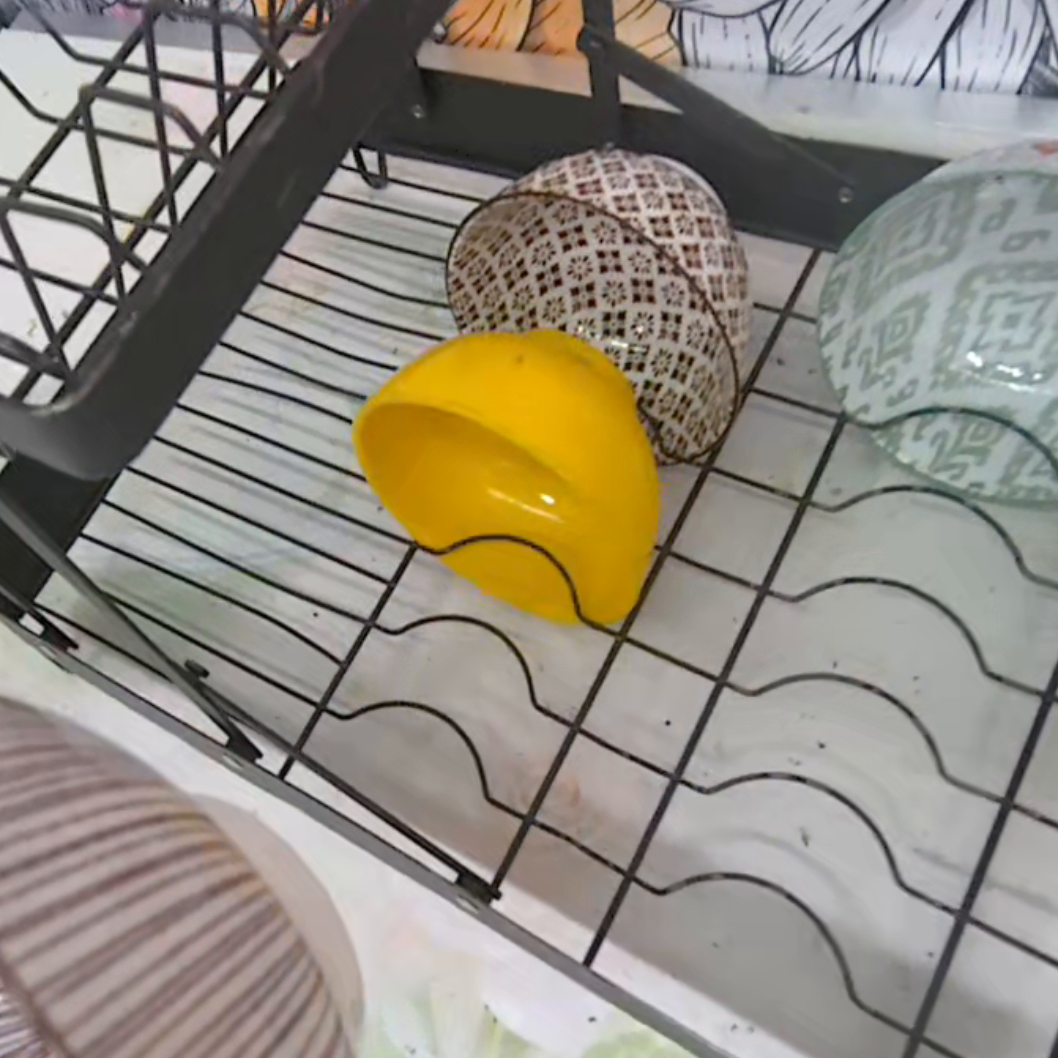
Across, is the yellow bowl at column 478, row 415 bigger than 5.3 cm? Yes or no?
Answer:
Yes
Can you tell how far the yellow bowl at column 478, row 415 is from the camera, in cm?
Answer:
It's 31.5 cm away.
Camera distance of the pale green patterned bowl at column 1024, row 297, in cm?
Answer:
36.1 cm.
